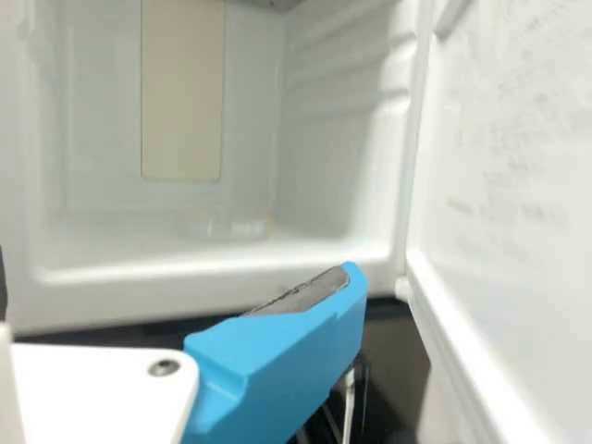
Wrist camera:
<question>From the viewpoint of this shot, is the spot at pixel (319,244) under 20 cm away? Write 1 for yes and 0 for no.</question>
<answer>0</answer>
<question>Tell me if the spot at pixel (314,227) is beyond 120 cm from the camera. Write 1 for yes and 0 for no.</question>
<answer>0</answer>
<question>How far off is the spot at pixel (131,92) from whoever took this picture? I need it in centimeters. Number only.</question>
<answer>49.6</answer>
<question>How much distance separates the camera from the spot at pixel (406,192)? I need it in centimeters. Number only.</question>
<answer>36.2</answer>
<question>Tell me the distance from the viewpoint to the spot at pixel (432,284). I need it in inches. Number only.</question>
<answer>12.3</answer>
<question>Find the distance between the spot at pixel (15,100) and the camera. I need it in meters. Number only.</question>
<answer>0.230</answer>
